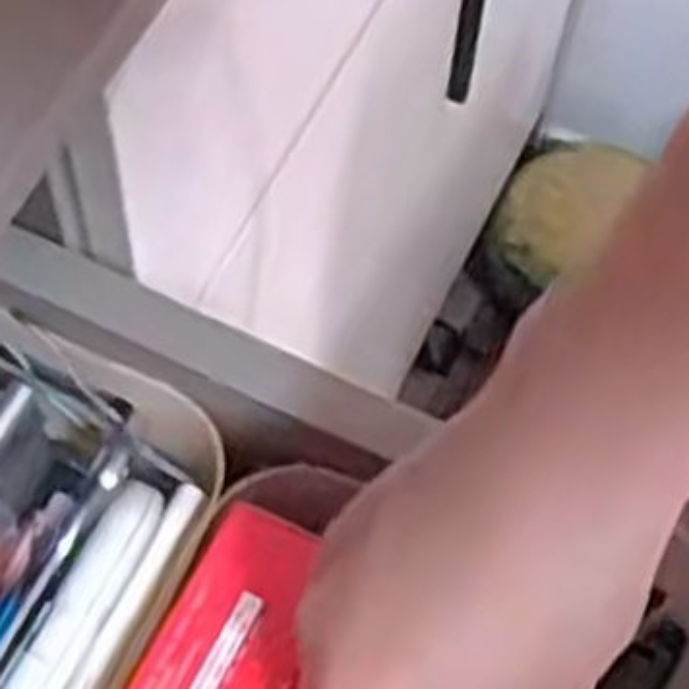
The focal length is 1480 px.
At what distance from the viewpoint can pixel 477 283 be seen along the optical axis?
1.461 metres

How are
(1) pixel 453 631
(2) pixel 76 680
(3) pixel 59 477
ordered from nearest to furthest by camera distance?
(1) pixel 453 631 → (2) pixel 76 680 → (3) pixel 59 477

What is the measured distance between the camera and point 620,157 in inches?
53.99

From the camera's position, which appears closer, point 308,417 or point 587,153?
point 308,417

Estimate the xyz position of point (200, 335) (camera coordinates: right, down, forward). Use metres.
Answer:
(-0.044, -0.003, 0.448)

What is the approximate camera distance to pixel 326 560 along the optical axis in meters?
0.356

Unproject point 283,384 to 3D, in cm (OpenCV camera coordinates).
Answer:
(-1.8, 1.2, 44.7)

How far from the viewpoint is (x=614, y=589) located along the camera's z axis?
33.2 cm

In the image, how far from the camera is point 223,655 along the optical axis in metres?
0.412

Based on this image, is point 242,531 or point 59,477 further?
point 59,477

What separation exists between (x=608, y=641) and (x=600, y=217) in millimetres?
1059

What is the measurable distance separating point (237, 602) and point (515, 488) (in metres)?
0.116

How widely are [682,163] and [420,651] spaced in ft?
0.400

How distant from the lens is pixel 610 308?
0.339 m

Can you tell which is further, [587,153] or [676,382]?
[587,153]

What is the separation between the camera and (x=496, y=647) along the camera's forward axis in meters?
0.331

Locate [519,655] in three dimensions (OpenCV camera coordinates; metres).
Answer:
(0.038, 0.067, 0.331)

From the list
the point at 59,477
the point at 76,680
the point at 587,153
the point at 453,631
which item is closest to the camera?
the point at 453,631

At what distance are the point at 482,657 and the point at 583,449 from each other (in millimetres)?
50

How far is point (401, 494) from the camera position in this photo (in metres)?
0.350

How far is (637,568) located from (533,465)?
31 millimetres

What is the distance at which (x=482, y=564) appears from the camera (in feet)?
1.088
